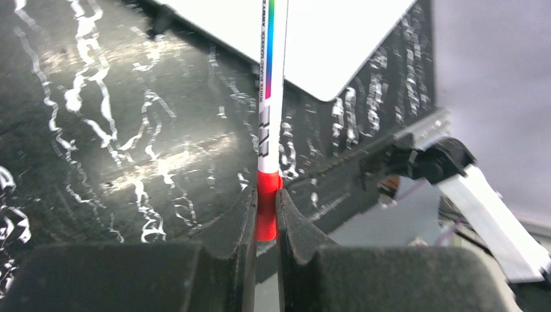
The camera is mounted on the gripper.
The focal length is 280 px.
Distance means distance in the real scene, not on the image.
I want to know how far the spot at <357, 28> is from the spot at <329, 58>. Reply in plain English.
About 5.0cm, straight-line.
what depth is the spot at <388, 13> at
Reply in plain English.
37.2cm, roughly.
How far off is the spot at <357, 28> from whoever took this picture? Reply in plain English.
The spot at <357, 28> sits about 36.7cm away.
